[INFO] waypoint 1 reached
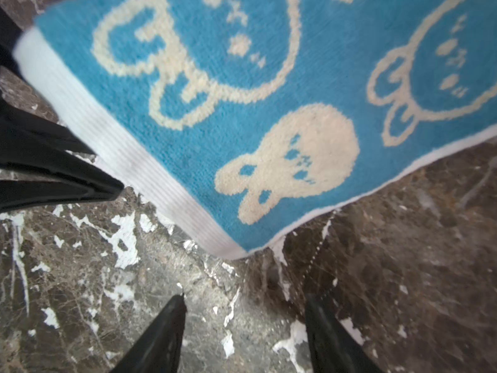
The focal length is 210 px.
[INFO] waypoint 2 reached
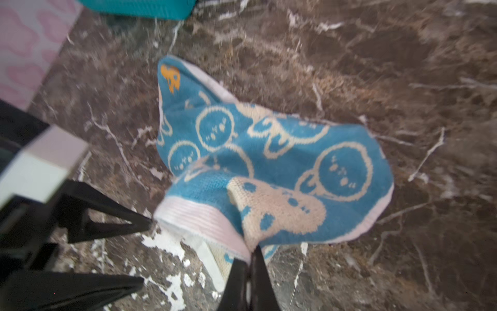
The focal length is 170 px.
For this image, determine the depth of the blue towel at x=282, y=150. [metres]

0.181 metres

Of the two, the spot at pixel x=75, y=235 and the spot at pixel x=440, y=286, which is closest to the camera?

The spot at pixel x=440, y=286

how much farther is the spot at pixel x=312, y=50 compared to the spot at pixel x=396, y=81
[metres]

0.035 metres

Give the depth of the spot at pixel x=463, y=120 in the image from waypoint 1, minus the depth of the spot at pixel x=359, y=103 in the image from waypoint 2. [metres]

-0.076 metres

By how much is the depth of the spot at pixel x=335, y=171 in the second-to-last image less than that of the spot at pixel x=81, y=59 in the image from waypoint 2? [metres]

0.253 metres

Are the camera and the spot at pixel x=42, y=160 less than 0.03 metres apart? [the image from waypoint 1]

No

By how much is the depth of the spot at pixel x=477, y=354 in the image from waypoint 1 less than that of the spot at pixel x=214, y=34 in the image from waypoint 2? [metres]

0.160 metres

